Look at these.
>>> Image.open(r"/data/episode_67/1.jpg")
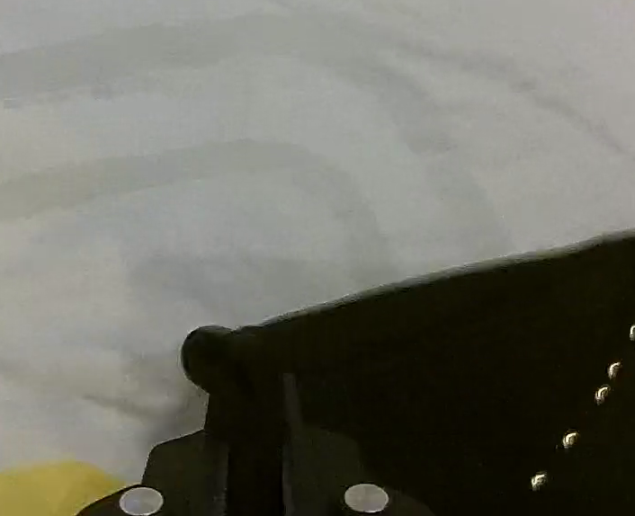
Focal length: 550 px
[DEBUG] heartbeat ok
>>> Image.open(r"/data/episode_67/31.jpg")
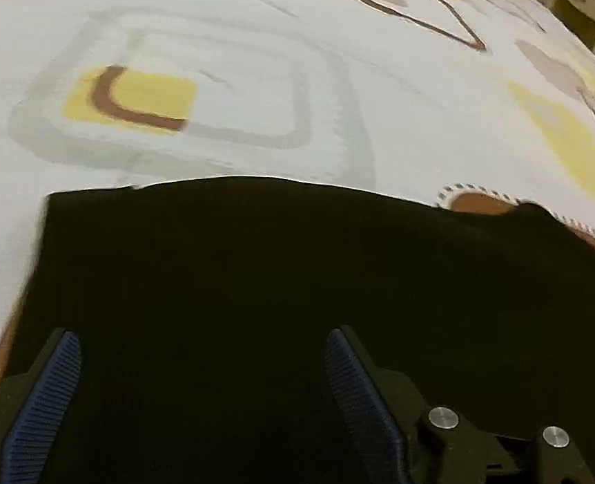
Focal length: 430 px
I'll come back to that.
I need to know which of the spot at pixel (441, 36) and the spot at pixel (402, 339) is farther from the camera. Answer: spot at pixel (441, 36)
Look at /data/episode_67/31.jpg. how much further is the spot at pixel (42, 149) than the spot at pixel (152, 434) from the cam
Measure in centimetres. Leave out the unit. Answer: 7.2
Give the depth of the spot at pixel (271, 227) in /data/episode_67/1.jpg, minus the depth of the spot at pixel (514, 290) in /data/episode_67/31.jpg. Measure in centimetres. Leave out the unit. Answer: -8.9
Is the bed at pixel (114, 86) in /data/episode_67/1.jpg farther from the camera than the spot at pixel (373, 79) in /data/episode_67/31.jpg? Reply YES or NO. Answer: NO
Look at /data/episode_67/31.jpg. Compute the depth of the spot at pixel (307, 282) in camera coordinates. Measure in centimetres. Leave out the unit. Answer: 19.5
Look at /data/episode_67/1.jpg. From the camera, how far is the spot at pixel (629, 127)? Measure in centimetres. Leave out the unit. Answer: 22.5
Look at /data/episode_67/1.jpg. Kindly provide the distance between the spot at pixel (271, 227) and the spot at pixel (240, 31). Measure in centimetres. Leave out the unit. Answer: 7.5
